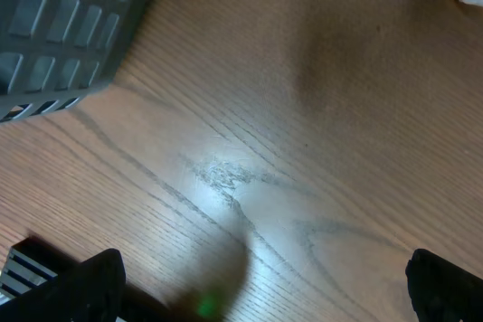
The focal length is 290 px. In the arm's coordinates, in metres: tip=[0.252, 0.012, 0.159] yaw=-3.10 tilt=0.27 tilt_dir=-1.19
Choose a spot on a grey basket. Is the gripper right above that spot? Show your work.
Grey basket: at (50, 44)
Spot straight below the gripper: (279, 164)
Error right in the image: about -0.123 m
Error up in the image: about 0.082 m
Image right, in the arm's axes = (cos(yaw), sin(yaw)) = (cos(-3.10), sin(-3.10)) = (-0.999, -0.042)
Image up, in the arm's axes = (-sin(yaw), cos(yaw)) = (0.042, -0.999)
Move = error right * image right + error up * image up = -0.123 * (-0.999, -0.042) + 0.082 * (0.042, -0.999) = (0.126, -0.077) m
Target = tip + move = (0.252, 0.012) + (0.126, -0.077) = (0.378, -0.065) m
Distance to move = sqrt(0.126^2 + (-0.077)^2) = 0.148 m
Lined up (within 0.02 m)? 0.148 >= 0.02, so no
